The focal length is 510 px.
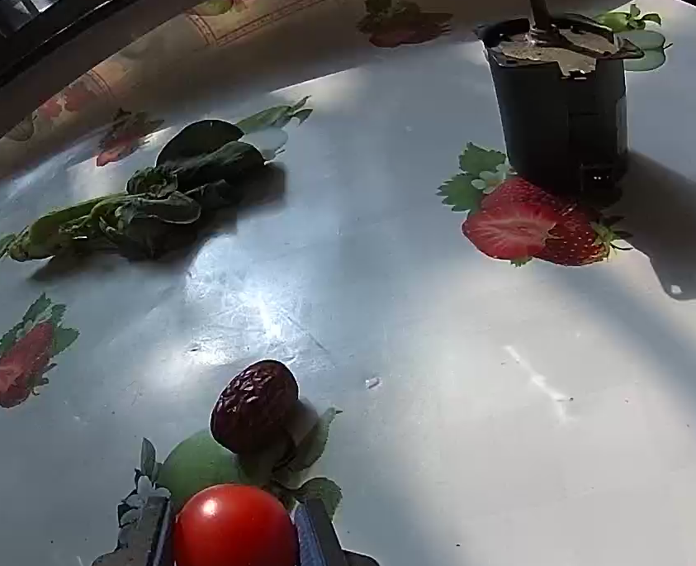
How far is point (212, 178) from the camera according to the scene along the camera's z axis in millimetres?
260

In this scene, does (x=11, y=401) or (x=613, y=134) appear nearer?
(x=613, y=134)

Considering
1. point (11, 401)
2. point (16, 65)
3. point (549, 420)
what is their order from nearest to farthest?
point (549, 420)
point (11, 401)
point (16, 65)

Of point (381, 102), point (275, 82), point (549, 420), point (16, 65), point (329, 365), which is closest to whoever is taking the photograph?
point (549, 420)

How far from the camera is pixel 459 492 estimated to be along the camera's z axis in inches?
4.91

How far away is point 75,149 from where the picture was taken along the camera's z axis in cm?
45.3

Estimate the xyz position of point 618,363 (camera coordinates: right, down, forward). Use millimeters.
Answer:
(83, 19, 137)

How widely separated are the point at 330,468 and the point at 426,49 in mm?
311

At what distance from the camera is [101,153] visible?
0.426 metres

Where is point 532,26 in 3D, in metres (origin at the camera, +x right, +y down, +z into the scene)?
(0.082, -0.109, 0.184)

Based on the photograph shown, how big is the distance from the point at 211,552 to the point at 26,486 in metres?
0.127

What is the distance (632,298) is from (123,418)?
0.630ft

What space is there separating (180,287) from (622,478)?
19.6 cm

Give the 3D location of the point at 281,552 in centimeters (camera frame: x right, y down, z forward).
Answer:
(-1.3, 5.9, 10.1)

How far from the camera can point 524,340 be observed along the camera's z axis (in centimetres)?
15.3

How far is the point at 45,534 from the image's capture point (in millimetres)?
146

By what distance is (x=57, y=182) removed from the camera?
42.6 centimetres

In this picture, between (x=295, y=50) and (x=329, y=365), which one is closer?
(x=329, y=365)

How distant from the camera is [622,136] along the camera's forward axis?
182 millimetres

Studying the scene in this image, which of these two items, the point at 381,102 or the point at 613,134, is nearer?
the point at 613,134

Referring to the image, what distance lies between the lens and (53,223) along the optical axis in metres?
0.284

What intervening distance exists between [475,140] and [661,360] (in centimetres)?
14.3

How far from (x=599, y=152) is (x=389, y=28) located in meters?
0.264
